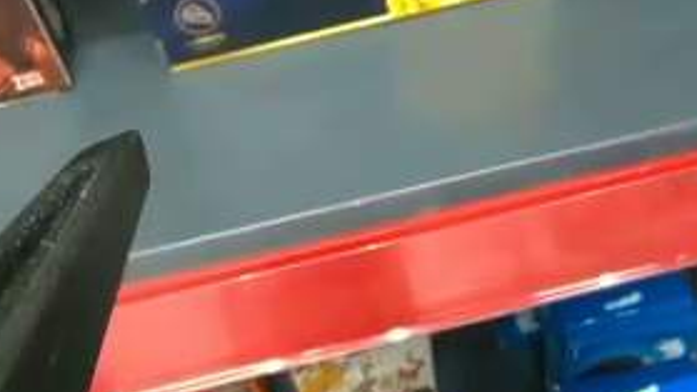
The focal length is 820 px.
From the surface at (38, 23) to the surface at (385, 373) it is 0.377 m.
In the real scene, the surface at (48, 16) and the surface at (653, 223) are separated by 0.234 m, point to point.
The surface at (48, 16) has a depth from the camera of 0.317 m.
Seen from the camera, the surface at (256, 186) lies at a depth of 0.272 m.
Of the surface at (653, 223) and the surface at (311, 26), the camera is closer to the surface at (653, 223).
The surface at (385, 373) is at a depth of 0.595 m.
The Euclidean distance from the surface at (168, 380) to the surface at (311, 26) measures 0.144 m.
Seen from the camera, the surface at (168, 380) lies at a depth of 0.264 m.
